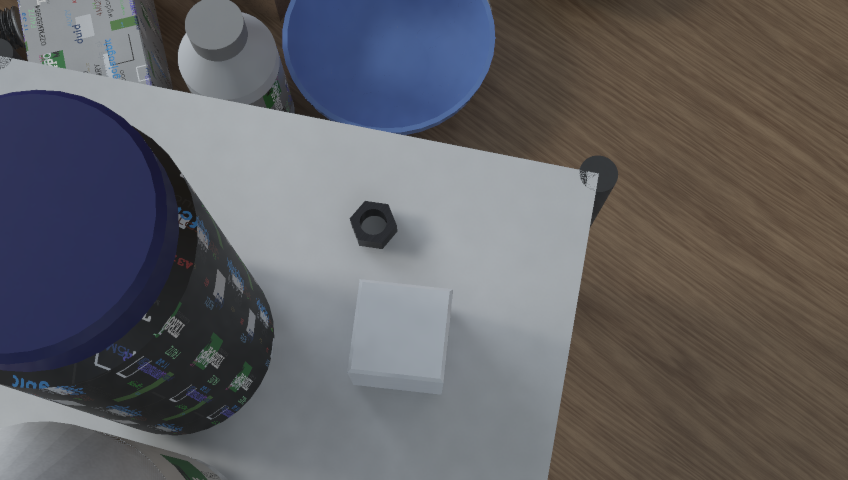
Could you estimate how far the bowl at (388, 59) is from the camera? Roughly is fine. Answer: The bowl at (388, 59) appears at a camera distance of 60 centimetres.
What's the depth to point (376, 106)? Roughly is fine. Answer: The camera sees point (376, 106) at a depth of 59 centimetres.
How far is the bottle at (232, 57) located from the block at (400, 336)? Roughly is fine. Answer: From the bottle at (232, 57) to the block at (400, 336) it is 23 centimetres.
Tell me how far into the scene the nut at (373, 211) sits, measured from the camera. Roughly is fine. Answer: The nut at (373, 211) has a depth from the camera of 37 centimetres.
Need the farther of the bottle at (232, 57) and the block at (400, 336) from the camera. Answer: Between the bottle at (232, 57) and the block at (400, 336), the more distant from the lens is the bottle.
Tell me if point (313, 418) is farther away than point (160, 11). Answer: No
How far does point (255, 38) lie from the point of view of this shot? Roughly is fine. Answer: The image puts point (255, 38) at a depth of 50 centimetres.
